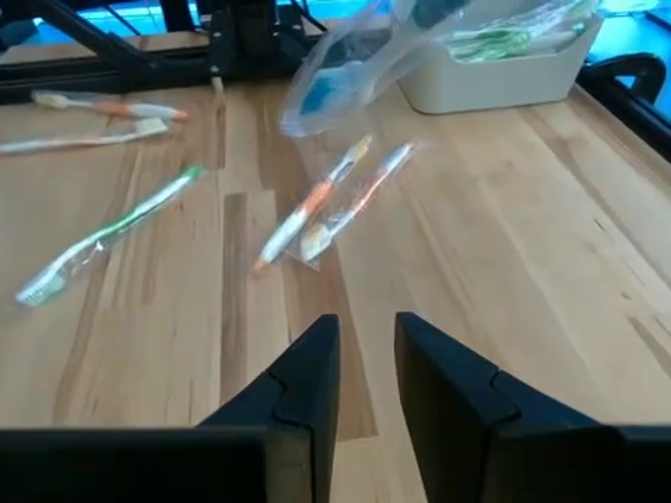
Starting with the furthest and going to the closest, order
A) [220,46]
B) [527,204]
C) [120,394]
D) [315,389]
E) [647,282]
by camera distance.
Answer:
[220,46] → [527,204] → [647,282] → [120,394] → [315,389]

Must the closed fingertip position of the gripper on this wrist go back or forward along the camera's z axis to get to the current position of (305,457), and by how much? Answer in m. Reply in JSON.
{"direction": "back", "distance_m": 0.057}

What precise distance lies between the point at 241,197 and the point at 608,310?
0.30 metres

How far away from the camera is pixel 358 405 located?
262mm

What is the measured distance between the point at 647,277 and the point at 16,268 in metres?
0.47

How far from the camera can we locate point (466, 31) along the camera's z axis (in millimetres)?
486

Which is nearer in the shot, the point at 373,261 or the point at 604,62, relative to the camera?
the point at 373,261

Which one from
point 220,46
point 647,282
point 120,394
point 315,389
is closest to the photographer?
point 315,389

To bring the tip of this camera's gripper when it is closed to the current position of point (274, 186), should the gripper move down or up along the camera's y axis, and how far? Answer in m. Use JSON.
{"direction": "up", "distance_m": 0.077}

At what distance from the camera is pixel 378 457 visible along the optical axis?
0.24 metres

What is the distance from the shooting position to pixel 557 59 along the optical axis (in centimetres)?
45.8

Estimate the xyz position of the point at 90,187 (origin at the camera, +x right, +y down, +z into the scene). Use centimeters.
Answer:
(-22.6, -5.9, 41.2)

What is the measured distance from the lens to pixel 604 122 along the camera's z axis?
468 millimetres

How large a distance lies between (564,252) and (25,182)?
476 mm

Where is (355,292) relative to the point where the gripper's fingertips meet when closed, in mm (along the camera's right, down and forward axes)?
(5, 11, 211)

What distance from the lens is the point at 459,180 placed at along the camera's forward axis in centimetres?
40.6

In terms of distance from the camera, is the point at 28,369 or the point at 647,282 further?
the point at 647,282

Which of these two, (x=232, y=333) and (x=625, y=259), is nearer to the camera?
(x=232, y=333)

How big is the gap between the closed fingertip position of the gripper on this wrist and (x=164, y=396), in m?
0.21

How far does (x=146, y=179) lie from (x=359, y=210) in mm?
203

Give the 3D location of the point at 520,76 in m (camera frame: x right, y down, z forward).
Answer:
(0.190, -0.180, 0.464)

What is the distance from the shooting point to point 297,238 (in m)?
0.36

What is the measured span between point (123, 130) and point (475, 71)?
372 mm

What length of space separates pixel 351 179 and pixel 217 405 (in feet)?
0.76

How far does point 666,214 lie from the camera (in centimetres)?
36.8

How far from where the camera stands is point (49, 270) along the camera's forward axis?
0.33m

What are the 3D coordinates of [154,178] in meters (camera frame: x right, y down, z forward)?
(-0.169, -0.069, 0.420)
